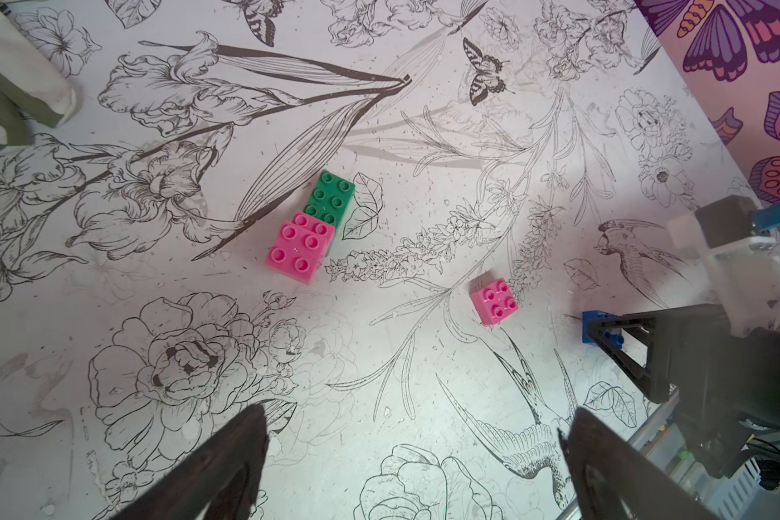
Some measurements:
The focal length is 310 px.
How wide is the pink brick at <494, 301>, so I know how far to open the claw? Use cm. 3.6 centimetres.
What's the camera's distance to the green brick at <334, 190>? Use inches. 10.5 inches.
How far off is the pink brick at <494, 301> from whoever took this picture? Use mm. 284 millimetres.
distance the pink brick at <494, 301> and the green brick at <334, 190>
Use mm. 172 millimetres.
